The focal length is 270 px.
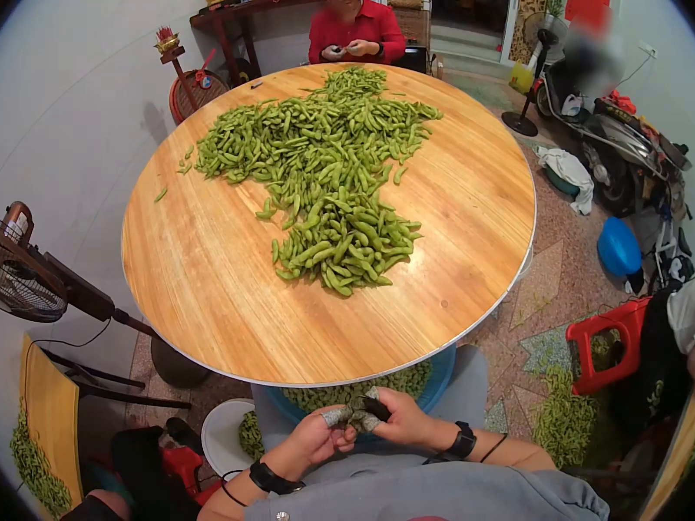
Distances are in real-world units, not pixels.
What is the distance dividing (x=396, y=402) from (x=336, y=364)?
10.3 cm

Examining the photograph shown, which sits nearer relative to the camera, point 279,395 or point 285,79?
point 279,395

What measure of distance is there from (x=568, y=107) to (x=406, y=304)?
2.543m

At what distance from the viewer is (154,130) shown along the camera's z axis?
1.134m

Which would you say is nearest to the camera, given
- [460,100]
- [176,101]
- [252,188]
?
[252,188]

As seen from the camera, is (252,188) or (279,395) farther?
(252,188)

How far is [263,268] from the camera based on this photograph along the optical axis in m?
0.449

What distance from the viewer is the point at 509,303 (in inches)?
45.49

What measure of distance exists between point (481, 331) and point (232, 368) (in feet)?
3.640

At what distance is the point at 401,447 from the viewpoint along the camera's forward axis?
0.347 m

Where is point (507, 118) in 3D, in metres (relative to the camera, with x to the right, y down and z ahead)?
(1.641, -1.436, 2.070)

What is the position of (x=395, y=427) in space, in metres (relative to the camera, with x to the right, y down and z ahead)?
(0.064, 0.226, 0.305)

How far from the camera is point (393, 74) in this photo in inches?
32.14

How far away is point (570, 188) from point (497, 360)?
1.389 meters

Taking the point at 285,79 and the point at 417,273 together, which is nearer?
the point at 417,273

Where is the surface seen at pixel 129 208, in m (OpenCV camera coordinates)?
(-0.637, -0.142, 0.573)

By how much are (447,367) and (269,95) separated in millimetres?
977

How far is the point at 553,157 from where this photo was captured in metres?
1.383

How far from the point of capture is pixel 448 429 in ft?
1.006

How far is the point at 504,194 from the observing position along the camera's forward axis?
1.637 ft

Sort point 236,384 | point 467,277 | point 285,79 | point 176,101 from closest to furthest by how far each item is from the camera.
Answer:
1. point 467,277
2. point 285,79
3. point 236,384
4. point 176,101

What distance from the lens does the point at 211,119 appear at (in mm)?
739

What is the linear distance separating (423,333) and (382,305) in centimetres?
7.8
